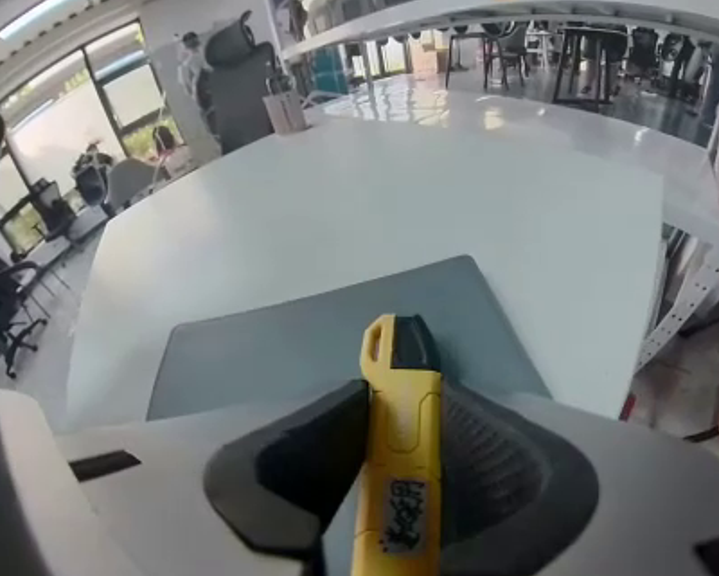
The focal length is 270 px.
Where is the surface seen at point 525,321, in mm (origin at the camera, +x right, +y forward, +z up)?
(105, 156, -24)

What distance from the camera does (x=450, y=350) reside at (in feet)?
0.482

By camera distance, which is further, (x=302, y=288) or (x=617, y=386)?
(x=302, y=288)

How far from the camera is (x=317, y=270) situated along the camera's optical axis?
0.248 m

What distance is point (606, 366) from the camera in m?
0.119

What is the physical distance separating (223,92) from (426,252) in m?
1.378

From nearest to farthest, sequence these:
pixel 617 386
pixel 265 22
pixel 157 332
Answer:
pixel 617 386 < pixel 157 332 < pixel 265 22

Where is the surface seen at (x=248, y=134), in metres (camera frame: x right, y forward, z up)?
(-0.523, 1.100, 0.677)

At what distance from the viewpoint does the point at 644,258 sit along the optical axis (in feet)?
0.498

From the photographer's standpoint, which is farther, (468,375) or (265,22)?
(265,22)

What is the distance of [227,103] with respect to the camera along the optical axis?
1066 mm

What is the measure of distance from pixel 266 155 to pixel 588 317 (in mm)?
641

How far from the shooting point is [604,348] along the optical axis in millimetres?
126

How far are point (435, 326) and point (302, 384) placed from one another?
0.084m

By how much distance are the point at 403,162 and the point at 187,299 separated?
32.7cm

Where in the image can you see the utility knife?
[398, 530]

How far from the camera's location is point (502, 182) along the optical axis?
0.896ft

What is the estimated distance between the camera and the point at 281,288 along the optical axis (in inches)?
9.54
